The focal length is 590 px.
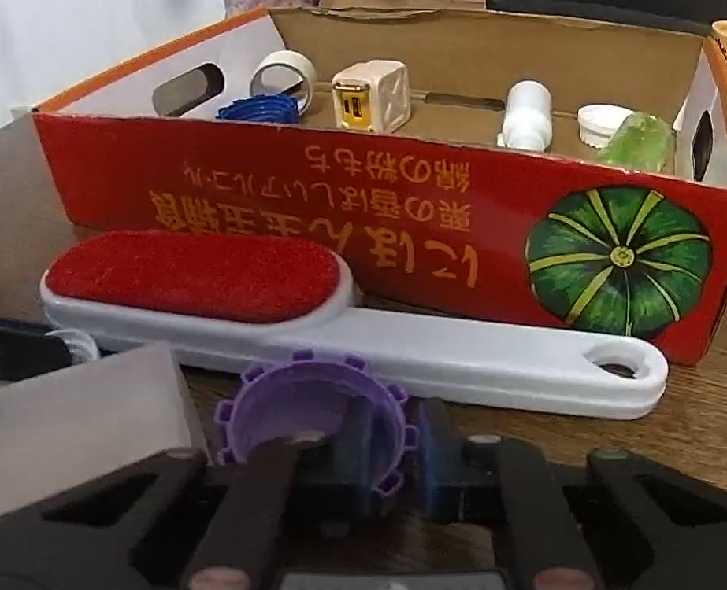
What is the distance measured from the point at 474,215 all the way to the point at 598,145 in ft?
0.602

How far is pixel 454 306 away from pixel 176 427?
0.386 ft

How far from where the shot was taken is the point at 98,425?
0.427ft

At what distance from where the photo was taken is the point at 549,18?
338 millimetres

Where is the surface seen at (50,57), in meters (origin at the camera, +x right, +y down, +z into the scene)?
(-0.660, -0.484, 1.023)

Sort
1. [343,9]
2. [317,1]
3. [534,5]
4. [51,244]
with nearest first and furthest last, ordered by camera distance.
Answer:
1. [51,244]
2. [343,9]
3. [534,5]
4. [317,1]

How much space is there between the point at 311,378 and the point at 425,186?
0.074m

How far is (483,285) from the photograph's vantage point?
20.3cm

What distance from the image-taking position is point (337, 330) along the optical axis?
0.616 feet

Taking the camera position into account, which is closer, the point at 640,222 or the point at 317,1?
the point at 640,222

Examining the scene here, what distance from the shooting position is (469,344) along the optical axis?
18.0 cm

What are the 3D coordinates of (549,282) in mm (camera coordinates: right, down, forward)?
(62, -4, 189)

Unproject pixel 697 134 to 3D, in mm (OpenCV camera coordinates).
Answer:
(170, -81, 258)

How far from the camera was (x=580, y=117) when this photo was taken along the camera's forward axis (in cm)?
33.1

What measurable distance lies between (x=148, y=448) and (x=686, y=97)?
0.361 meters

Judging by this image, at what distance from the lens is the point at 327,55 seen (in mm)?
428

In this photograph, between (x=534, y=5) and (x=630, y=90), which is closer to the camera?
(x=630, y=90)

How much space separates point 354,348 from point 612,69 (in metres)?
0.277

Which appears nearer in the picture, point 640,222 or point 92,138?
point 640,222

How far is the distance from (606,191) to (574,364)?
0.053 m

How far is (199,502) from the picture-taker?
3.30 inches

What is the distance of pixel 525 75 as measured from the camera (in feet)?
1.203

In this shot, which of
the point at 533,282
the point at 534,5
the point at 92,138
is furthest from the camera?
the point at 534,5
